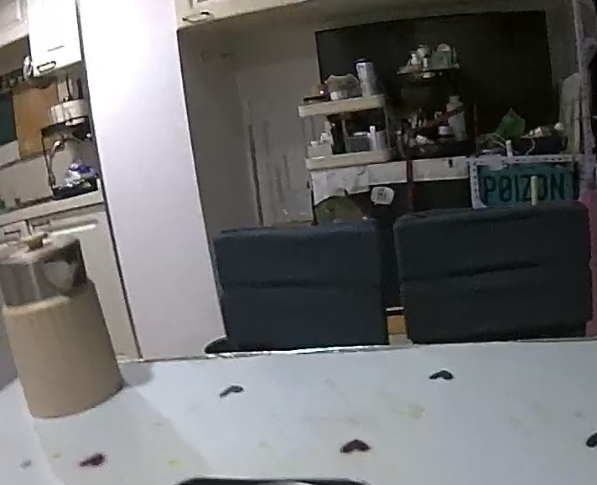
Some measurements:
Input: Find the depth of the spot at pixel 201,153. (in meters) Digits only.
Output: 2.268
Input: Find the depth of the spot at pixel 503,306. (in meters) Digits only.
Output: 1.054
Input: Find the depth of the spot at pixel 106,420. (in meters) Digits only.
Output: 0.659
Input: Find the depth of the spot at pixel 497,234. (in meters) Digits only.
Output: 1.035
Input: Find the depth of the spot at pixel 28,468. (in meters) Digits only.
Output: 0.574
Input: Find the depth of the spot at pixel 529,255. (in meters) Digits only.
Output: 1.030
